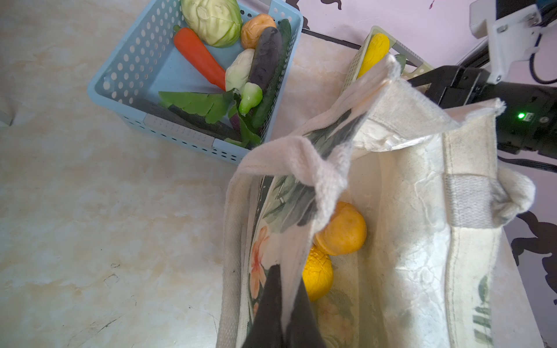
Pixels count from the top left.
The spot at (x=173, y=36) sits 13 inches from the camera.
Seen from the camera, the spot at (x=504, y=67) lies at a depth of 8 inches.
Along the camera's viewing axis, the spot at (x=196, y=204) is 11 inches out.
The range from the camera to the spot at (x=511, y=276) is 18 inches.
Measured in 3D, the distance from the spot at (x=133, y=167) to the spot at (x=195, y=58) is 7 inches.
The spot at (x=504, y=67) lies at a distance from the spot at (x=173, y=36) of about 18 inches.
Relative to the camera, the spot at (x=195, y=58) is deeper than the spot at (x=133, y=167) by 2 inches.
